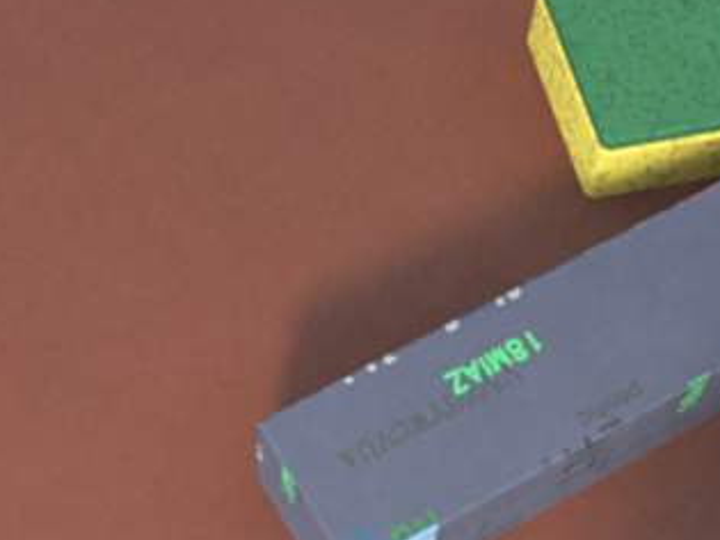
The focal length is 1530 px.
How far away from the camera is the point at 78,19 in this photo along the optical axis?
51.1cm

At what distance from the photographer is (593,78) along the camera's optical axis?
46.7 cm

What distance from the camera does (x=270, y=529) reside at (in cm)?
42.2

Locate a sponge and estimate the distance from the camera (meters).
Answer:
[718,58], 0.474 meters

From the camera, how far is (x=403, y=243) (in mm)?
472

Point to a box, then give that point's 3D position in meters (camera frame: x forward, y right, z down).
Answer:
(595, 362), at (0.410, 0.062, 0.024)

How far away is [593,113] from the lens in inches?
18.18

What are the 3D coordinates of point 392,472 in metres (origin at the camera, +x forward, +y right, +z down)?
(0.391, 0.008, 0.051)

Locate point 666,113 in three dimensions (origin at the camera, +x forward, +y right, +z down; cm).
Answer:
(46.2, 9.0, -4.6)

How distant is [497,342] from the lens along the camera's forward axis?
16.21 inches

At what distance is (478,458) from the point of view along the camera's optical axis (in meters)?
0.39

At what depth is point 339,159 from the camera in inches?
19.16
